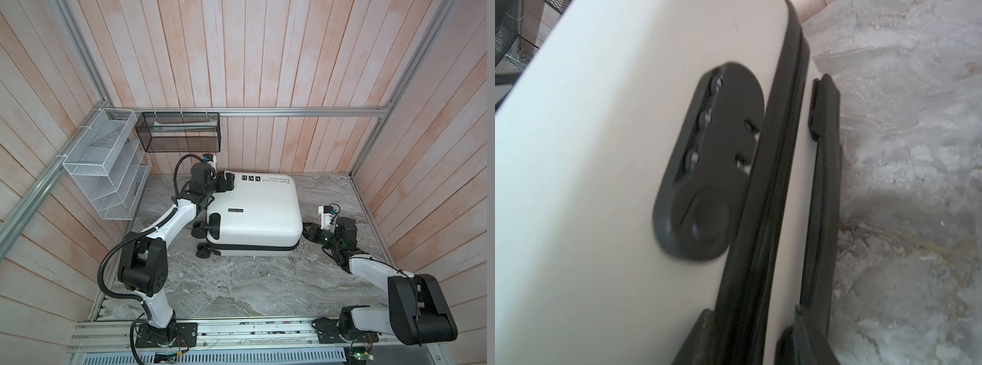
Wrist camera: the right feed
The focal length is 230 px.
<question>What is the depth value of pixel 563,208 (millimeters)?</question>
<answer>65 mm.</answer>
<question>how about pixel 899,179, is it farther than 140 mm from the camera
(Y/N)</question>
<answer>Y.</answer>
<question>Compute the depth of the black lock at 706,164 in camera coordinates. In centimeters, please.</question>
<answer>8.3 cm.</answer>
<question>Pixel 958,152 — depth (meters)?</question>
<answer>0.159 m.</answer>
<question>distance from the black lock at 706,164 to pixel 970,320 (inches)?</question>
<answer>6.6 in.</answer>
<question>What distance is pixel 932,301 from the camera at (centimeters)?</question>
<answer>13.8 cm.</answer>
